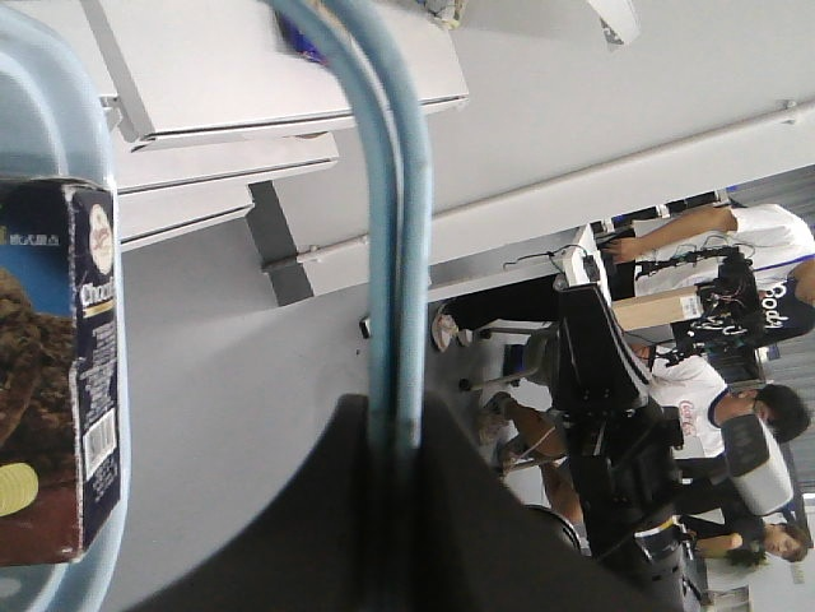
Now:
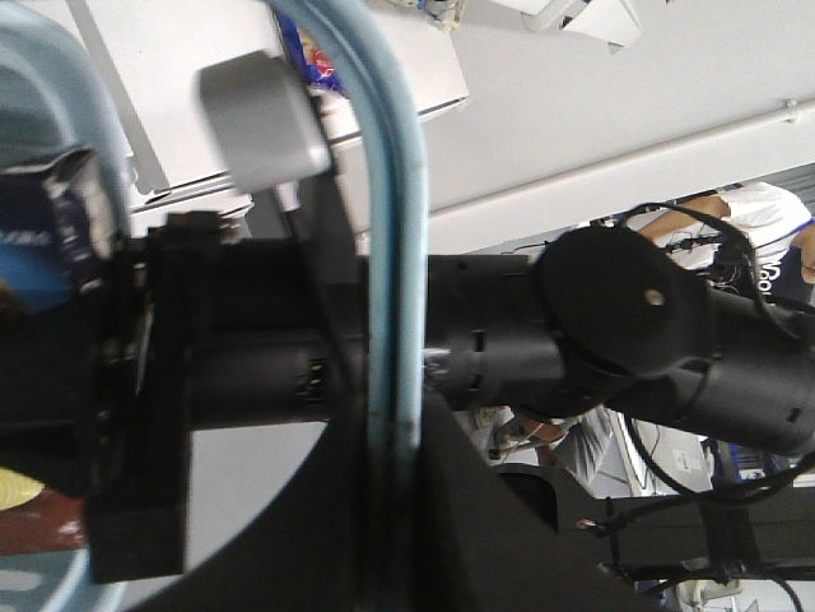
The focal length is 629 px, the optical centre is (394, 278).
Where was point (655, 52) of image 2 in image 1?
[655, 53]
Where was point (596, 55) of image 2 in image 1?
[596, 56]
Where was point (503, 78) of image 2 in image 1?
[504, 79]
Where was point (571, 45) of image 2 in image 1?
[570, 44]
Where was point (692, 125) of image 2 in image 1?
[692, 126]
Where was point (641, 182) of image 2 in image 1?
[642, 184]
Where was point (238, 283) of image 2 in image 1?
moved
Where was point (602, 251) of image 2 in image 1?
moved
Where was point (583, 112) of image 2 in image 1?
[584, 113]
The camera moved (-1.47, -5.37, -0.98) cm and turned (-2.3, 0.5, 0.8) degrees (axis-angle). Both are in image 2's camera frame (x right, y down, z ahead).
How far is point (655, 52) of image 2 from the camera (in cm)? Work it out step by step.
Match in image 1: (655, 53)
Lens distortion: small
Without the rotation = (655, 53) rotated by (2.3, -0.5, -0.8) degrees = (649, 21)
Parallax in y = 21 - 52 = -31 px
Pixels from centre = 21 - 278 = -257 px
Depth = (focal length * move down - pixels from centre * move ahead) / parallax = (629 * (-5.37) - (-257) * (-0.98)) / (-31) = (-3377.73 - 251.86) / (-31) = -3629.59 / (-31) = 117.1 cm
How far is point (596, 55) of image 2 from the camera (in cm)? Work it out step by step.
Match in image 1: (596, 56)
Lens distortion: small
Without the rotation = (596, 56) rotated by (2.3, -0.5, -0.8) degrees = (590, 25)
Parallax in y = 25 - 55 = -30 px
Pixels from centre = 25 - 278 = -253 px
Depth = (focal length * move down - pixels from centre * move ahead) / parallax = (629 * (-5.37) - (-253) * (-0.98)) / (-30) = (-3377.73 - 247.94) / (-30) = -3625.67 / (-30) = 120.9 cm
